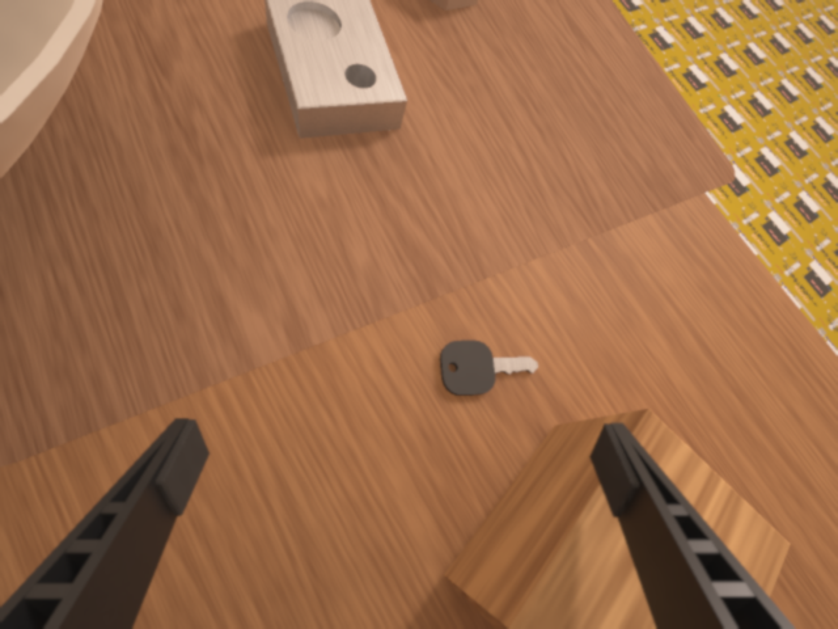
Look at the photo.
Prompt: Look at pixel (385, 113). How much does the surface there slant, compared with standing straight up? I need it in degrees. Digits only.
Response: 0

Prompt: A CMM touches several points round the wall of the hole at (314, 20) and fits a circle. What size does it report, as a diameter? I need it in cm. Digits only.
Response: 2.4

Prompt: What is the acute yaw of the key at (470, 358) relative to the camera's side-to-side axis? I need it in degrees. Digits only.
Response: 5

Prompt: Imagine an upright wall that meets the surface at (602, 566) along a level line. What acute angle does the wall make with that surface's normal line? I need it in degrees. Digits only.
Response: 0

